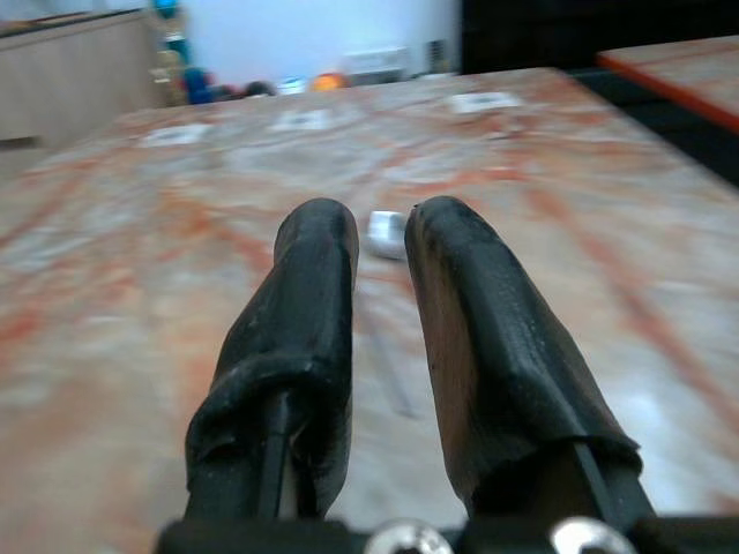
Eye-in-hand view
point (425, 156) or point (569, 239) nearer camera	point (569, 239)
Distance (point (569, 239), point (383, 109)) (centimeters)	55.0
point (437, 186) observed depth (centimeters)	49.6
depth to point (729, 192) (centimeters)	40.7
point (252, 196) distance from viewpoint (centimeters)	55.4
